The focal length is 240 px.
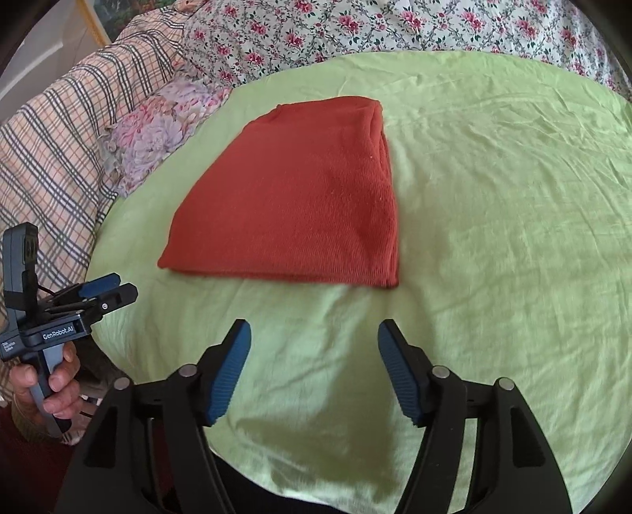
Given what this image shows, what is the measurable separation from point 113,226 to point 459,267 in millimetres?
610

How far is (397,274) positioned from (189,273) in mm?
185

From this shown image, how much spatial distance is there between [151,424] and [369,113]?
30.8 centimetres

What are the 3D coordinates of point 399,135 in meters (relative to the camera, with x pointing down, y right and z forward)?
(-0.159, 0.107, 0.263)

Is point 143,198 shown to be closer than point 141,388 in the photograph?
No

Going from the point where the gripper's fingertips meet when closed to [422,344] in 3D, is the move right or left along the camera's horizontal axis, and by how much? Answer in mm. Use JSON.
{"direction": "right", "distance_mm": 60}

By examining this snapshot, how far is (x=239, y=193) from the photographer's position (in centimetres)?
21.6

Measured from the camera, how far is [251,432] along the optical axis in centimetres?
13.3

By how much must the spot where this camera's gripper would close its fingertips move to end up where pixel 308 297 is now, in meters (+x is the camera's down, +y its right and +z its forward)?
(-0.011, -0.005, 0.044)

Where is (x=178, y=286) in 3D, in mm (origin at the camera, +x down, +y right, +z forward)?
(23, -129, 206)

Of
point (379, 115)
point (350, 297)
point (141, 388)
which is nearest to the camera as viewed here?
point (141, 388)

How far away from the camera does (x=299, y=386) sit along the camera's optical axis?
13.9cm

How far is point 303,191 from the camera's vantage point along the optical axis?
195 mm

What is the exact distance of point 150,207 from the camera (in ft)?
1.253

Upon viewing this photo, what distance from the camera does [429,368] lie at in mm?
76

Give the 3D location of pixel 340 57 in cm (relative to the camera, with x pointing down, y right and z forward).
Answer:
(-47.7, 6.2, 41.6)

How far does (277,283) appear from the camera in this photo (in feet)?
0.611

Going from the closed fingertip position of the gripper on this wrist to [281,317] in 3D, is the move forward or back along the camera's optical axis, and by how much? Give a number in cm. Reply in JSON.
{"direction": "forward", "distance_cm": 4.0}

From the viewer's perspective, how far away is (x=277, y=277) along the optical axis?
0.186 meters

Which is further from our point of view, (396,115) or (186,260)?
(396,115)

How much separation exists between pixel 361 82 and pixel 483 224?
38.1 centimetres

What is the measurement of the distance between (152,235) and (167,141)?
0.422m

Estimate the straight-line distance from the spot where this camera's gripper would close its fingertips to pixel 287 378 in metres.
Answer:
0.046

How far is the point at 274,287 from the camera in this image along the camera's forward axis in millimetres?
185

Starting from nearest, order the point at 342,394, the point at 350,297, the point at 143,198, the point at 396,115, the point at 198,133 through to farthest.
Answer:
the point at 342,394
the point at 350,297
the point at 396,115
the point at 143,198
the point at 198,133

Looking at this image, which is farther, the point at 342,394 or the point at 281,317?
the point at 281,317

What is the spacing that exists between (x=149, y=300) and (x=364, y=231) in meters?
0.215
